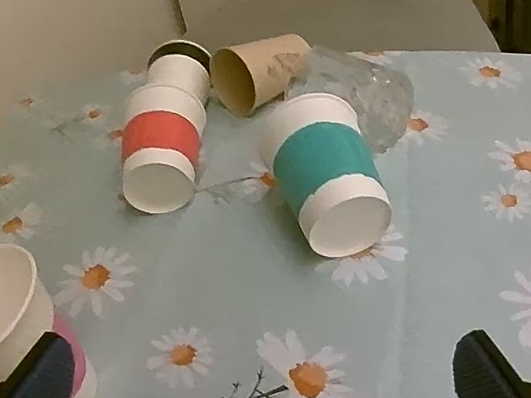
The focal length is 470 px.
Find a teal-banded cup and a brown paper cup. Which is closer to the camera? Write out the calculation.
Teal-banded cup: at (314, 150), depth ≈ 28.3 cm
Brown paper cup: at (250, 73), depth ≈ 40.8 cm
Compare the depths: 28.3 < 40.8
Closer: teal-banded cup
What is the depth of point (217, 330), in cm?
26.9
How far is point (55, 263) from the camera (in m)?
0.342
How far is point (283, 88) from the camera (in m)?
0.446
